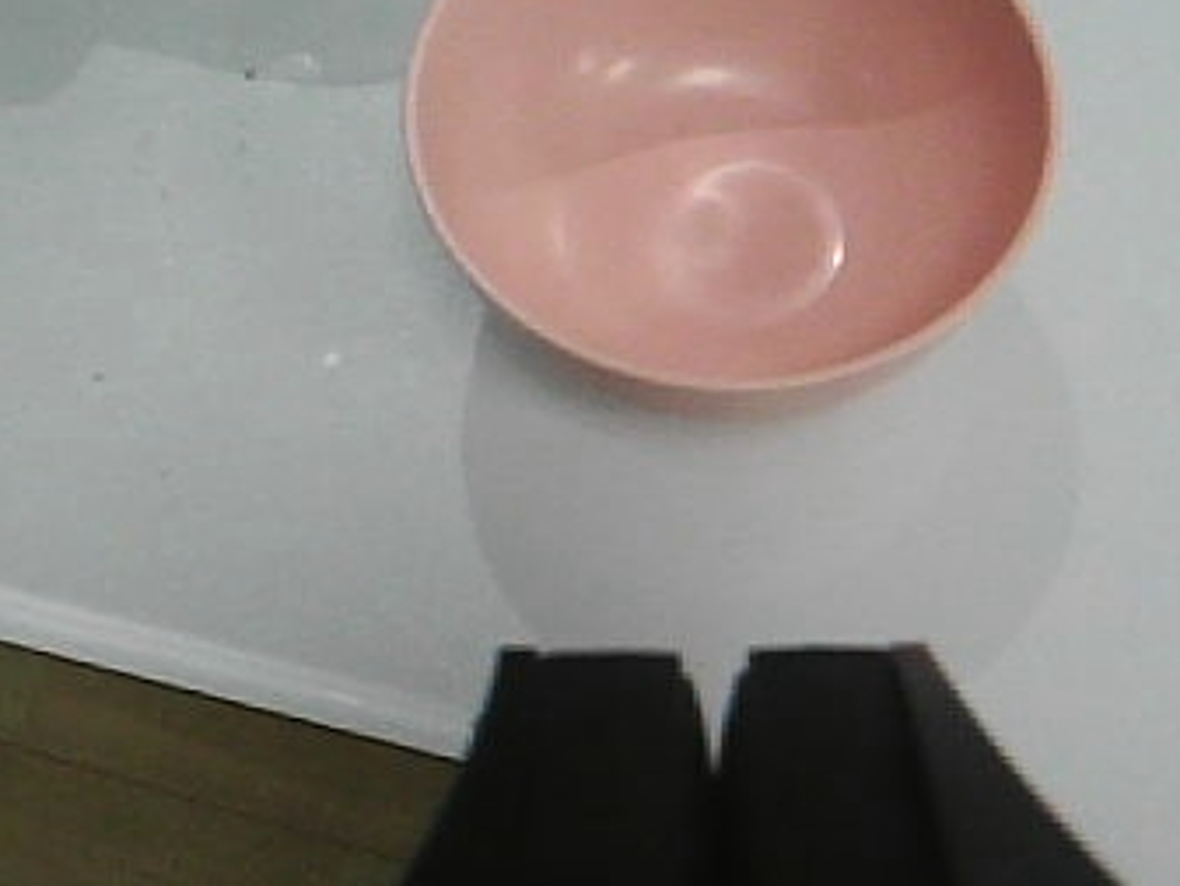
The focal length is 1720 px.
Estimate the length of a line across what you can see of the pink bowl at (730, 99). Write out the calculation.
Actual span ≈ 13.4 cm
Edge pixels: (407, 122), (1055, 122)
Span in the image = 1055 - 407 = 648 px
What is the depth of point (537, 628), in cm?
36.2
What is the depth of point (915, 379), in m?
0.39
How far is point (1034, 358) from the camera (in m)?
0.39
